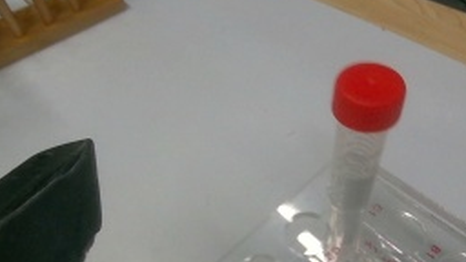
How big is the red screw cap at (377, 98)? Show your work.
Physical size ≈ 1.9 cm
Endpoints: (334, 98), (403, 98)
Apparent size = 403 − 334 = 69 px
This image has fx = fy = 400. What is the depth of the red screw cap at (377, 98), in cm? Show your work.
Distance = focal length × physical size / apparent size = 400 × 1.9 / 69 = 11.0 cm
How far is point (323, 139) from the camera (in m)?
0.267
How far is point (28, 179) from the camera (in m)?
0.068
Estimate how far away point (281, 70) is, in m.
0.320
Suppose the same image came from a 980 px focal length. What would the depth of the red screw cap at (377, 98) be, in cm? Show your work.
Distance = focal length × physical size / apparent size = 980 × 1.9 / 69 = 27.0 cm
